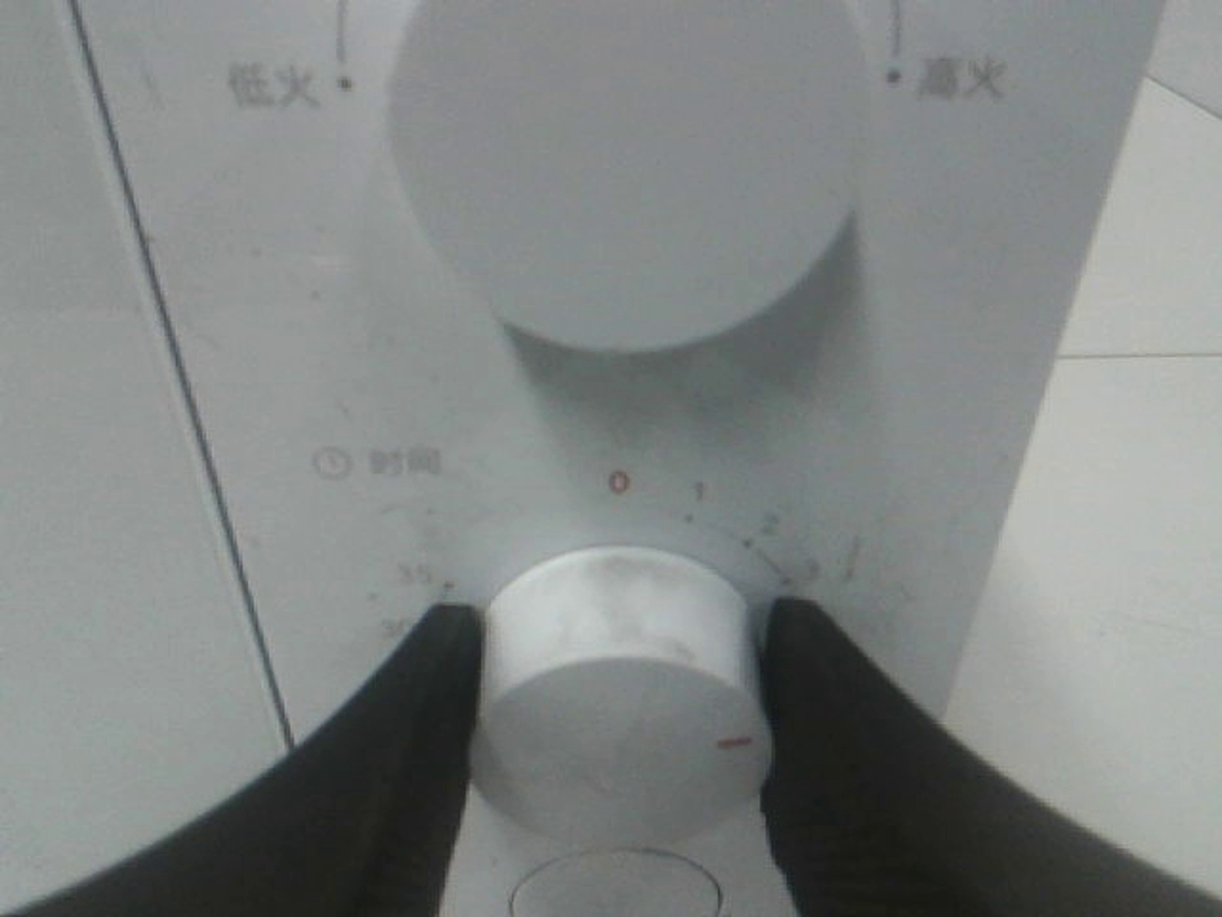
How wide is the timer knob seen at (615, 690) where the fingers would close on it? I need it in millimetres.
I'd put it at 32 millimetres.
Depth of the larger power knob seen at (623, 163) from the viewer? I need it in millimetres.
It's roughly 72 millimetres from the lens.
